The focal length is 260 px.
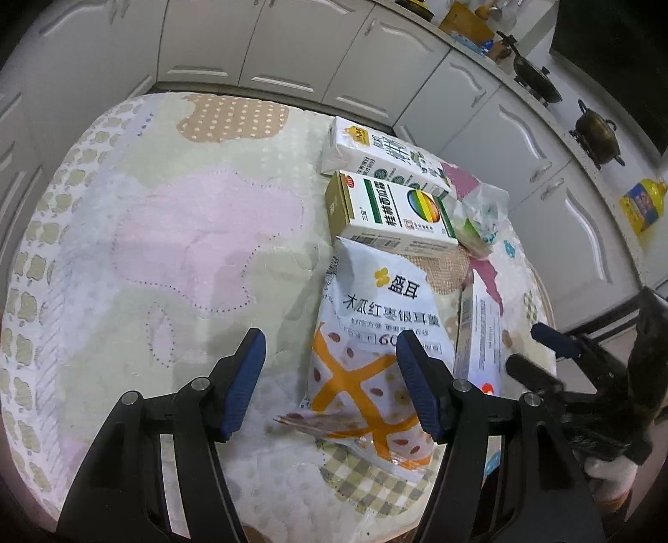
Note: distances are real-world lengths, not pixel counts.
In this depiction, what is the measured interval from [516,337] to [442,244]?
6.11 inches

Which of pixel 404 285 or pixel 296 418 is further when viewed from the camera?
pixel 404 285

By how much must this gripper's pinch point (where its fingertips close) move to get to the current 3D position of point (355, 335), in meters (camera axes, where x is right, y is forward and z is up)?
(0.013, 0.002, 0.002)

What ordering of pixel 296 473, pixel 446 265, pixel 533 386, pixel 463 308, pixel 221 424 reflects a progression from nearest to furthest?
pixel 221 424 → pixel 296 473 → pixel 533 386 → pixel 463 308 → pixel 446 265

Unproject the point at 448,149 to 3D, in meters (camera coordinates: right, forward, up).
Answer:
(0.525, 0.967, 0.553)

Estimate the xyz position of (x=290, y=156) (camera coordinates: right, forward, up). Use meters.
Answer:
(-0.034, 0.203, 0.101)

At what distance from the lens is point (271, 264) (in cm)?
15.3

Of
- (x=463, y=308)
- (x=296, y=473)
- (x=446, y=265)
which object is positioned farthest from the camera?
(x=446, y=265)

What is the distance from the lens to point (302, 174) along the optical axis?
19.7 centimetres

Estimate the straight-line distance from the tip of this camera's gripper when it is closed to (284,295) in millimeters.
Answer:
38

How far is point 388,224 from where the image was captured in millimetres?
166

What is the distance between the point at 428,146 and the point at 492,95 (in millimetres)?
434

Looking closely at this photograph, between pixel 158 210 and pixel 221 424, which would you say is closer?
pixel 221 424

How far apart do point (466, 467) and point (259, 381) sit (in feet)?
0.344

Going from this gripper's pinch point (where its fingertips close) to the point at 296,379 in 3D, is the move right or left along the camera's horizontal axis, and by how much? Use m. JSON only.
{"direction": "left", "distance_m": 0.018}

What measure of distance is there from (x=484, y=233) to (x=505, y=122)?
2.798 ft

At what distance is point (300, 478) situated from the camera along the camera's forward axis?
101 millimetres

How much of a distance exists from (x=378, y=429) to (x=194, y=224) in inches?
6.14

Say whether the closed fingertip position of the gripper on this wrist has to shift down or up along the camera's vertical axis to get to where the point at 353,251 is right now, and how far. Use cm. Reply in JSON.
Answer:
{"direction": "up", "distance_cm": 4.8}

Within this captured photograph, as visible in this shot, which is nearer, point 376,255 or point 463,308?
point 376,255

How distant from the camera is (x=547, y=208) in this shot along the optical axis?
22.44 inches

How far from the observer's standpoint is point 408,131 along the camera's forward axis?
4.029 ft

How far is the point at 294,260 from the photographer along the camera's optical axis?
0.160 metres

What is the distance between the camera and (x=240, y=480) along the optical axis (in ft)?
0.296

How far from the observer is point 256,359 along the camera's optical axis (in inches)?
3.97

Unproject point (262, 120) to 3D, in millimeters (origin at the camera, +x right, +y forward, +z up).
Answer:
(-66, 212, 148)

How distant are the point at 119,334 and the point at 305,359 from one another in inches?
4.11
